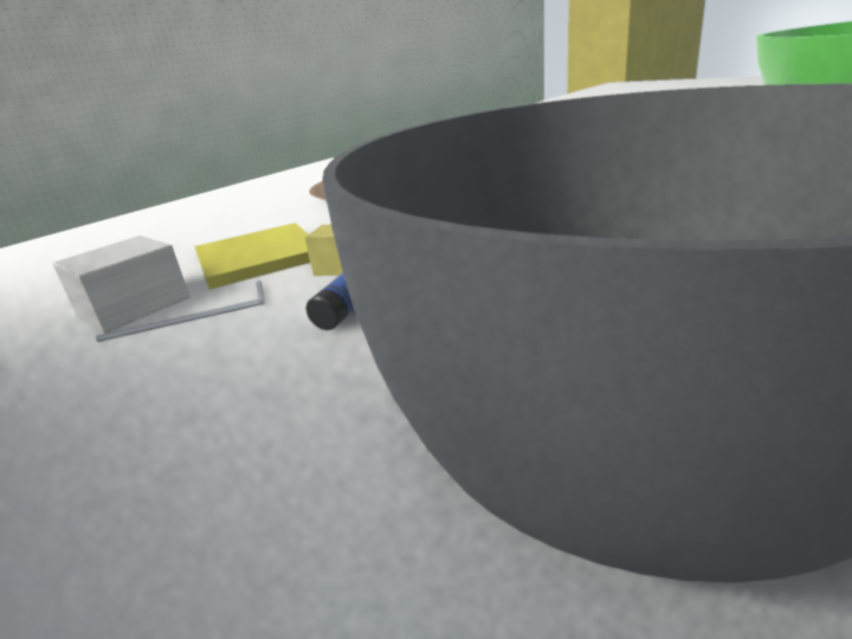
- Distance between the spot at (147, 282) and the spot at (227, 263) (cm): 5.2 cm
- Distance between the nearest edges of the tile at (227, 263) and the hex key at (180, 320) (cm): 1.4 cm
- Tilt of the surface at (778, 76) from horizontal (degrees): 68 deg
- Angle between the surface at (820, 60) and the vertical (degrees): 12 deg
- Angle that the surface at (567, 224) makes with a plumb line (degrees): 14 deg
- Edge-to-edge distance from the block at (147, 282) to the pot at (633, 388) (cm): 15.1 cm
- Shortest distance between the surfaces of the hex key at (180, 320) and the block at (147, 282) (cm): 0.6 cm
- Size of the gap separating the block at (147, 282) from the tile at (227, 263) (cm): 1.2 cm
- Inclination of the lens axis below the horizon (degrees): 27 deg
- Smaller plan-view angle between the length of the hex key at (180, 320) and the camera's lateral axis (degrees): 19 deg
